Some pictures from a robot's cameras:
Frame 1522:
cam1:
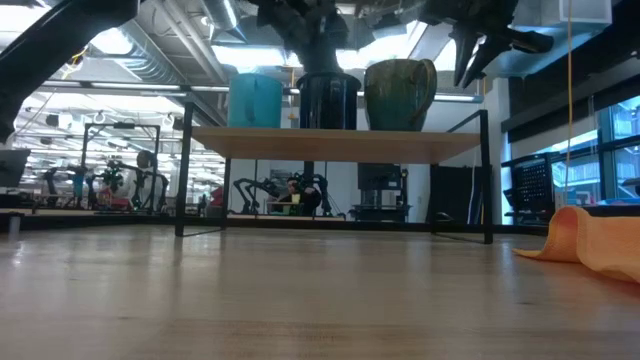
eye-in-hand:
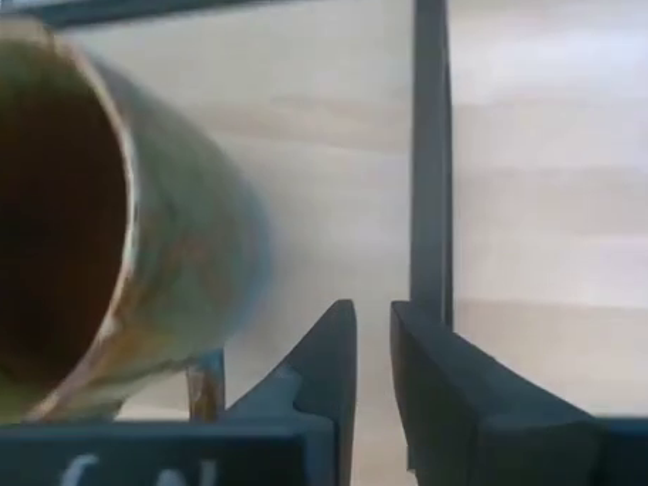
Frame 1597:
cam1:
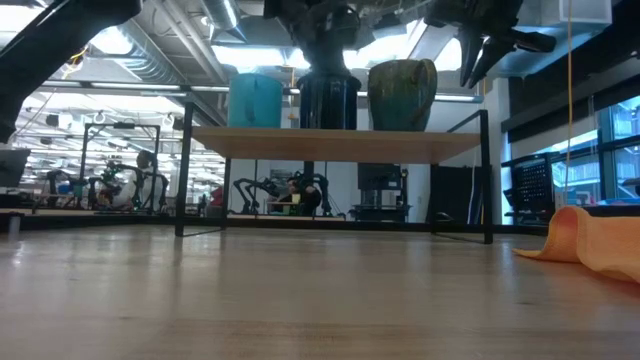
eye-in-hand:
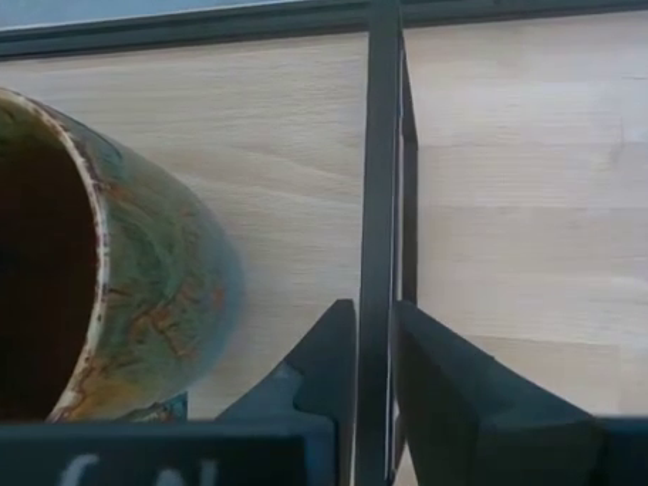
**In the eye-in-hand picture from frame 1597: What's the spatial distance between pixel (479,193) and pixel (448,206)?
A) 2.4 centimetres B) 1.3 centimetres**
A

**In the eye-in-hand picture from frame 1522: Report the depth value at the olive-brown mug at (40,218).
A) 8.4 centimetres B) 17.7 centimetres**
B

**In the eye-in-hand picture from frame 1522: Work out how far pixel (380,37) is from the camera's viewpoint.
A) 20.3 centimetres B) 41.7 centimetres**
A

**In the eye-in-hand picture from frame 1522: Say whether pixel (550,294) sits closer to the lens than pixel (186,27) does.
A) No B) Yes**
A

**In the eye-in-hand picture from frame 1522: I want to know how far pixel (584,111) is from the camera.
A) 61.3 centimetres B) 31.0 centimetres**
B

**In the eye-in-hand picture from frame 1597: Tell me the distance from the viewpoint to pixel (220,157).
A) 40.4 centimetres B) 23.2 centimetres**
B

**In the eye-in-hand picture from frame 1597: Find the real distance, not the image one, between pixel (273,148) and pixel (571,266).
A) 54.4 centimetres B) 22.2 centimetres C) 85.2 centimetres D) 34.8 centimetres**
B

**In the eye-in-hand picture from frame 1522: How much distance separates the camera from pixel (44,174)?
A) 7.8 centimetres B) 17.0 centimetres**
B

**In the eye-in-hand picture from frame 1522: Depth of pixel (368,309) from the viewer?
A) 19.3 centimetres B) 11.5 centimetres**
A

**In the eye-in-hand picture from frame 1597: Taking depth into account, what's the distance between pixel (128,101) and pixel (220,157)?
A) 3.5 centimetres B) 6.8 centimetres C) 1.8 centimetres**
B

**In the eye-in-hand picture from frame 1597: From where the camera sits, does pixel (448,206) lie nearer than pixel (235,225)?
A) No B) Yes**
A

